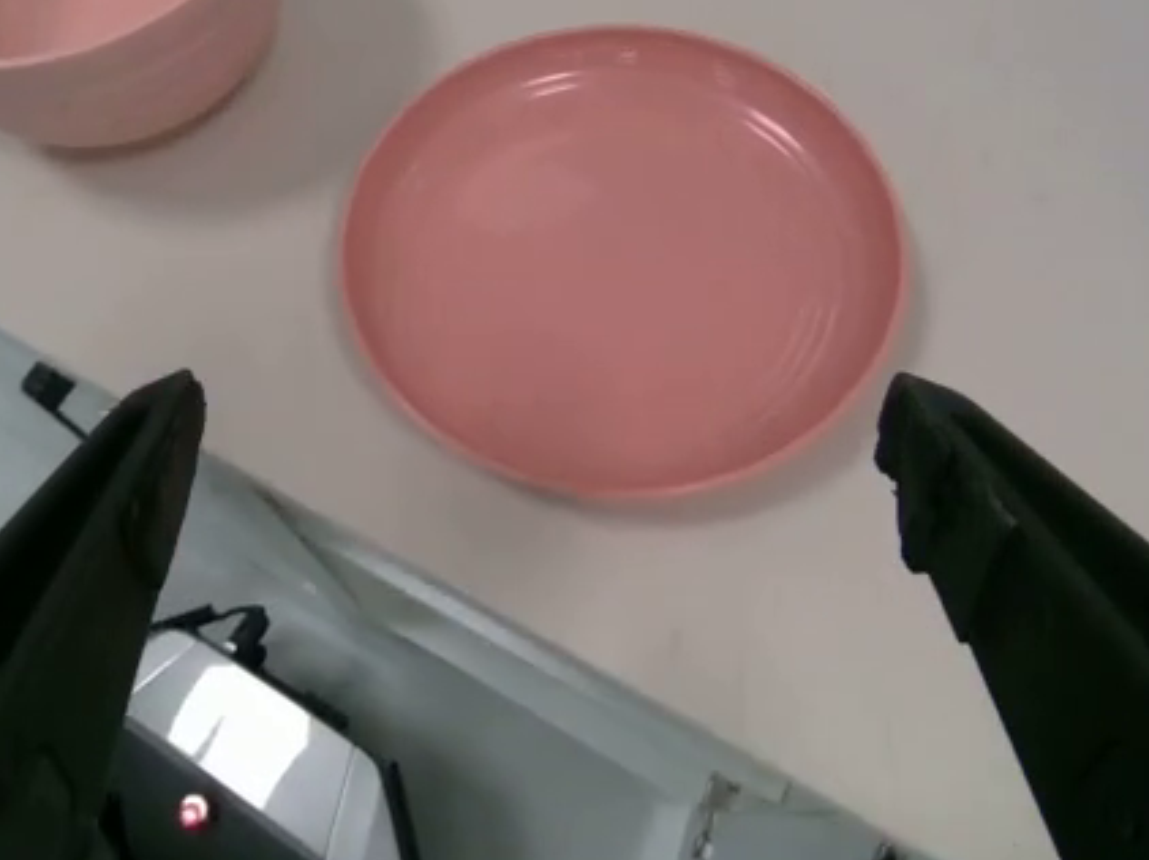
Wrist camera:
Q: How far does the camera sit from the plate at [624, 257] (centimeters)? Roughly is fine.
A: 29 cm
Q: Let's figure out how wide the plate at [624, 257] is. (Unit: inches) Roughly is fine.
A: 7 in
